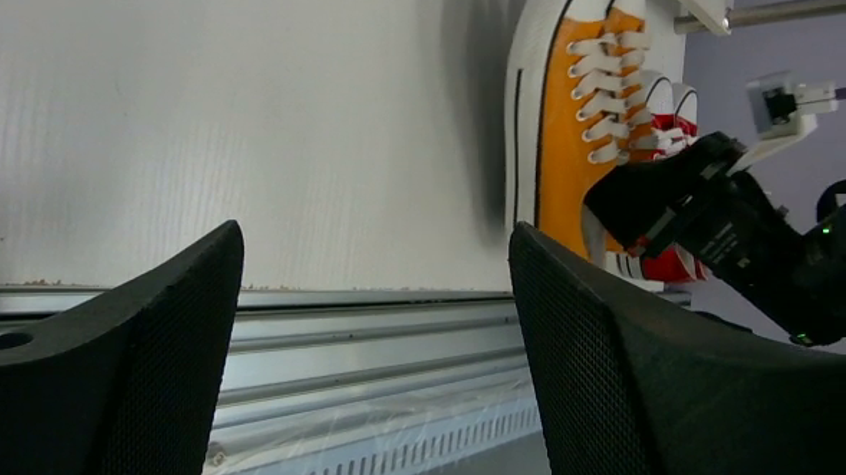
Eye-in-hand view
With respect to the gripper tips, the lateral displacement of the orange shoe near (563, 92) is 13.7 cm to the right.
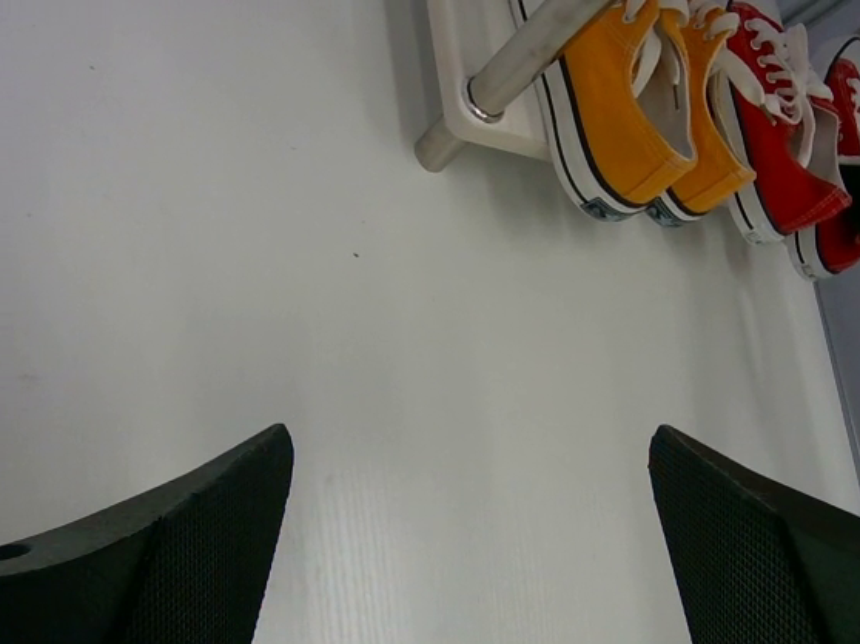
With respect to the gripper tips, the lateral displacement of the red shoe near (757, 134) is 22.0 cm to the right.
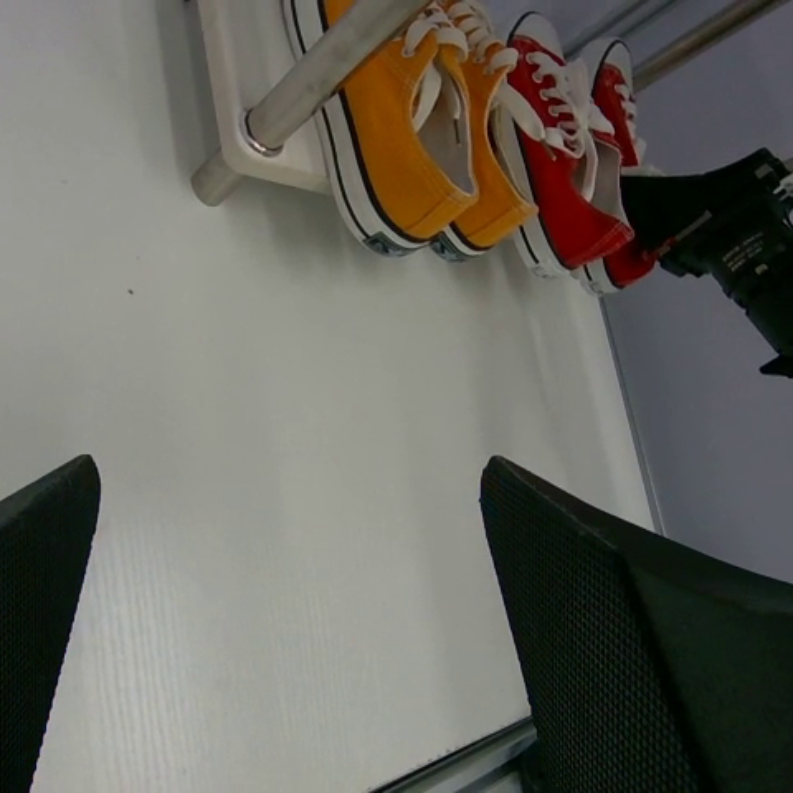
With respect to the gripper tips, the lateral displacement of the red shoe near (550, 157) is 19.7 cm to the right.
